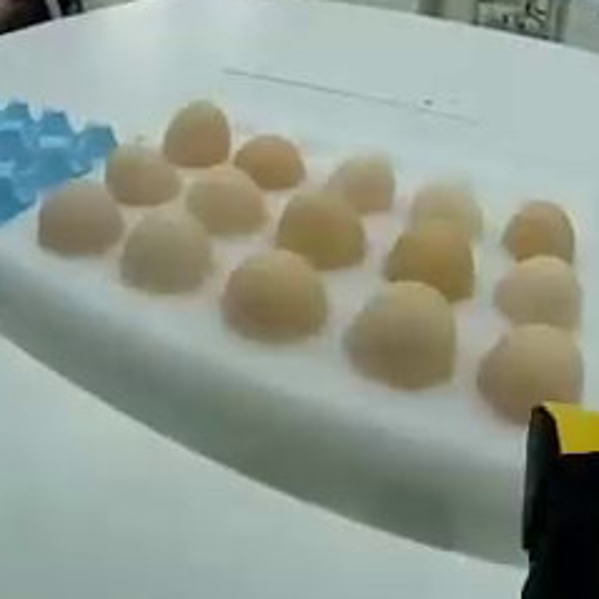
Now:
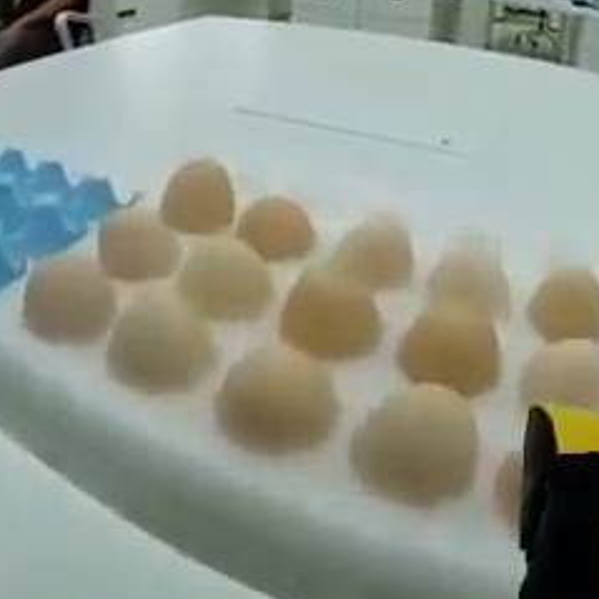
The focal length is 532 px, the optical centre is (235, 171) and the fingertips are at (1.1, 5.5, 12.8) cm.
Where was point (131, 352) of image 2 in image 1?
[139, 261]
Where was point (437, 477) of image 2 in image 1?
[421, 364]
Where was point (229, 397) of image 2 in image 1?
[231, 297]
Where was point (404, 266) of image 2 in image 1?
[388, 195]
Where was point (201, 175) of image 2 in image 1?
[200, 117]
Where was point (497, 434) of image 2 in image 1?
[475, 335]
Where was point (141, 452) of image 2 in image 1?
[148, 347]
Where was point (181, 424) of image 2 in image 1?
[186, 321]
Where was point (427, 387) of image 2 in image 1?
[410, 284]
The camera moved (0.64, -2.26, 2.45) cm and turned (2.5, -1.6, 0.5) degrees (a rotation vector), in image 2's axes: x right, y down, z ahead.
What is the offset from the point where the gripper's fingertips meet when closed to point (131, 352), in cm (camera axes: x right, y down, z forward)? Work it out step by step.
In image 1: (139, 261)
Lens distortion: too large to triangulate
Depth by eye ≈ 19.5 cm
Right of the camera ≈ -4.0 cm
Down from the camera ≈ 7.0 cm
From the fingertips = (right, down, depth) - fingertips = (-4.0, 7.0, 19.5) - (1.1, 5.5, 12.8) = (-5.1, 1.5, 6.7) cm
Between the fingers? no
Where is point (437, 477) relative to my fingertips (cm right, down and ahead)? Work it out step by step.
In image 1: (421, 364)
Lens distortion: too large to triangulate
Depth by eye ≈ 13.8 cm
Right of the camera ≈ 6.3 cm
Down from the camera ≈ 9.6 cm
From the fingertips = (right, down, depth) - fingertips = (6.3, 9.6, 13.8) - (1.1, 5.5, 12.8) = (5.2, 4.1, 1.0) cm
Between the fingers? no
